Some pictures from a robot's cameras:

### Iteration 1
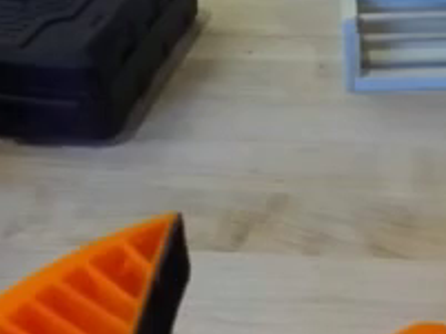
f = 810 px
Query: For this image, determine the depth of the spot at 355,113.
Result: Approximately 49.1 cm.
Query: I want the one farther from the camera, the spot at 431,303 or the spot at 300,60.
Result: The spot at 300,60.
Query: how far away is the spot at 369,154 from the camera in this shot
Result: Approximately 45.8 cm.

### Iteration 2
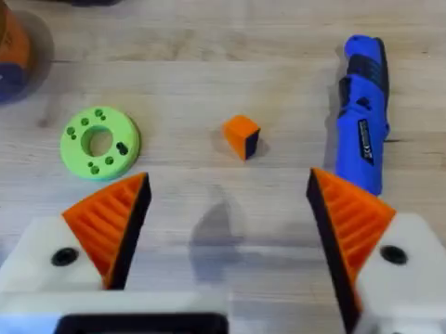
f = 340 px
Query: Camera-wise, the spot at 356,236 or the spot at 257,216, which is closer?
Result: The spot at 356,236.
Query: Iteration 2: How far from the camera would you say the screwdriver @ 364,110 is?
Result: Approximately 36.3 cm.
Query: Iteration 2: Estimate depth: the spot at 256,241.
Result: Approximately 37.9 cm.

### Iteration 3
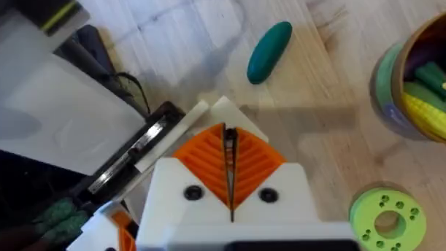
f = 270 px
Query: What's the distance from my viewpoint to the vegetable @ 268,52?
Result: Approximately 33.9 cm.
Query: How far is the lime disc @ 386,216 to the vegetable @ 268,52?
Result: Approximately 27.1 cm.
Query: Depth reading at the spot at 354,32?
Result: Approximately 34.9 cm.
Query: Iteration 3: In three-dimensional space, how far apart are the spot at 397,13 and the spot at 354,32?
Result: Approximately 5.7 cm.
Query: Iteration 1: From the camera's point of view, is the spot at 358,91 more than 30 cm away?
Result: Yes.
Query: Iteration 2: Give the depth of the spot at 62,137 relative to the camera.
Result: Approximately 39.4 cm.
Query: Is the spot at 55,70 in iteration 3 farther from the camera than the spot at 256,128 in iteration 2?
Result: No.
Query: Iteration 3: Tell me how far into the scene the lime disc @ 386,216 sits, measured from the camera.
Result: Approximately 35.7 cm.
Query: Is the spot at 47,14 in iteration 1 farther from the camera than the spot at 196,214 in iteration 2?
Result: Yes.
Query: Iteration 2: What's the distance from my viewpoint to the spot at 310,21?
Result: Approximately 43.3 cm.
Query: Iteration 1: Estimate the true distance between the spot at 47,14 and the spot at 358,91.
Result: Approximately 18.9 cm.
